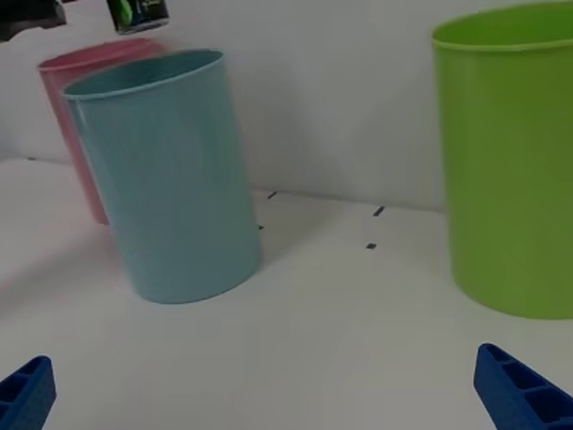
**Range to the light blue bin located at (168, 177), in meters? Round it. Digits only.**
0.51

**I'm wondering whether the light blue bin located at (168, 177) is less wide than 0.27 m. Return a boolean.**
True

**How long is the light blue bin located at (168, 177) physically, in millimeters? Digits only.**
260

